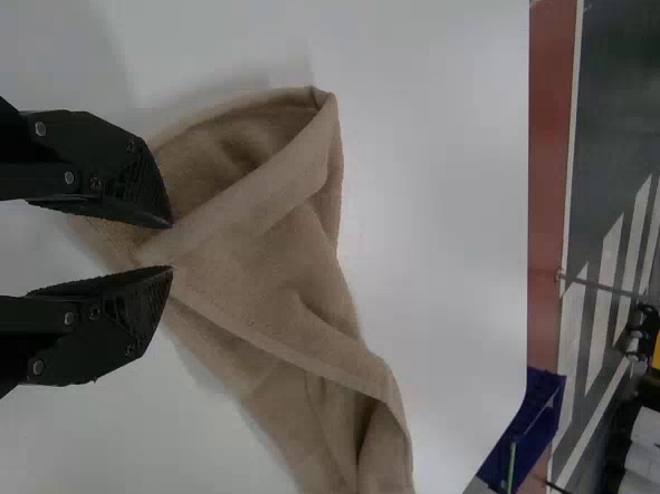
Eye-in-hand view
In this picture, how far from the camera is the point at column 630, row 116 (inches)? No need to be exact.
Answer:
149 in.
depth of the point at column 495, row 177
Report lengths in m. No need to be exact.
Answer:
0.51 m.
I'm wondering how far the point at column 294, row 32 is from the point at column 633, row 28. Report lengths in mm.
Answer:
4050 mm.
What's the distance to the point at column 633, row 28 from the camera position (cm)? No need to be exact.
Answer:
328 cm.
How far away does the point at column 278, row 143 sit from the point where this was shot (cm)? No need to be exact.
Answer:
27 cm.
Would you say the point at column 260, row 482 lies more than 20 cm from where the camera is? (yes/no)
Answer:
Yes.
